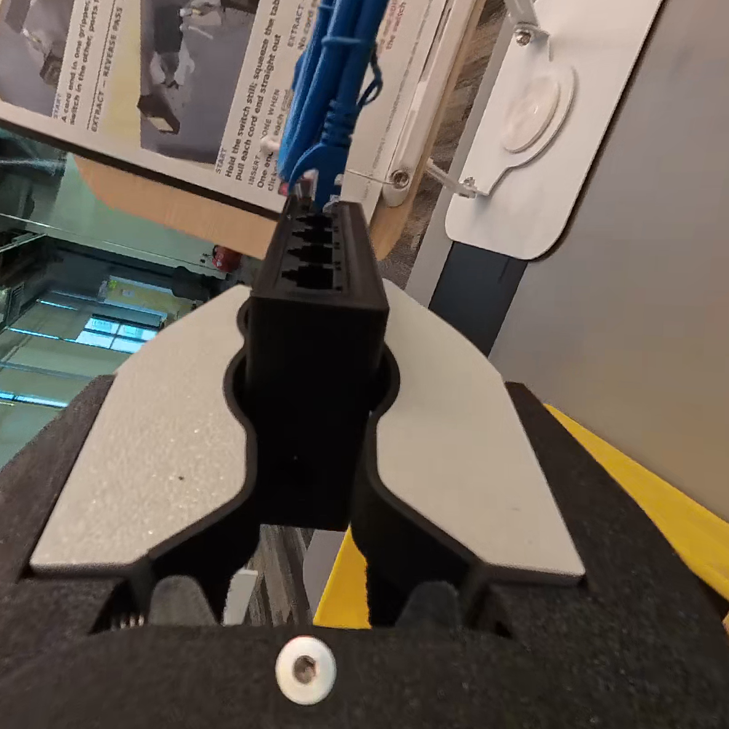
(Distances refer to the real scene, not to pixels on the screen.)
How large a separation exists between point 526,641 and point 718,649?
21 mm

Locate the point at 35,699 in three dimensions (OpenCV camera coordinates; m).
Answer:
(-0.031, 0.031, 0.047)

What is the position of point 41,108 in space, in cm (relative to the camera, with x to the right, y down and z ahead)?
(-22.3, -17.7, 30.6)

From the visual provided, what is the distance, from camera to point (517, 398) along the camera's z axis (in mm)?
94

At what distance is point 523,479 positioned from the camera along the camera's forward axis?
0.260 feet

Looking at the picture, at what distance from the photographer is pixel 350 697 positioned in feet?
0.166

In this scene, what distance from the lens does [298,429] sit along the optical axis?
9.5cm

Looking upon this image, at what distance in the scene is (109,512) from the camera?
0.220ft

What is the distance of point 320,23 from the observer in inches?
6.93

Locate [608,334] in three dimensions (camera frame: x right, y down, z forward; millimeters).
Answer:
(148, -21, 323)

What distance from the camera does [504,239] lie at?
1.382 feet

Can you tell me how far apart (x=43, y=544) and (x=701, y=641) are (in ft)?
0.261

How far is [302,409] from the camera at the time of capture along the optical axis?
0.093m

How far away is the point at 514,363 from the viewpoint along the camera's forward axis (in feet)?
1.279
